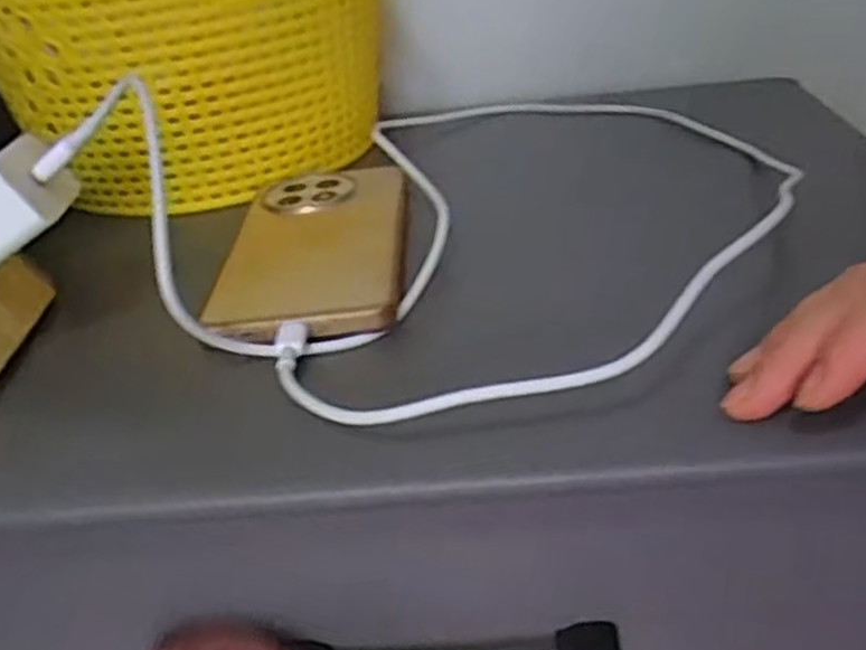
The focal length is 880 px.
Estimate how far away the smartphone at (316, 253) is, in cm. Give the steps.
Edge pixels: (208, 296), (402, 296)
Real span parallel to the image plane: about 8.8 cm
Span in pixels = 402 - 208 = 194 px
Depth = focal length * real span / span in pixels = 880 * 8.8 / 194 = 39.9 cm
